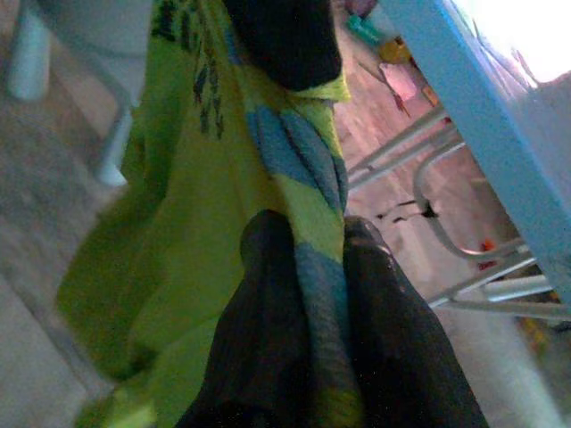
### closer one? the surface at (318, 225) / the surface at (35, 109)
the surface at (318, 225)

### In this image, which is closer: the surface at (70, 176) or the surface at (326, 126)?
the surface at (326, 126)

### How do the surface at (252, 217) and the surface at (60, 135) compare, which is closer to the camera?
the surface at (252, 217)

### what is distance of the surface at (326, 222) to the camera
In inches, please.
roughly 2.9 in

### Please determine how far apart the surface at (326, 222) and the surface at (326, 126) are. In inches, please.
roughly 1.0 in

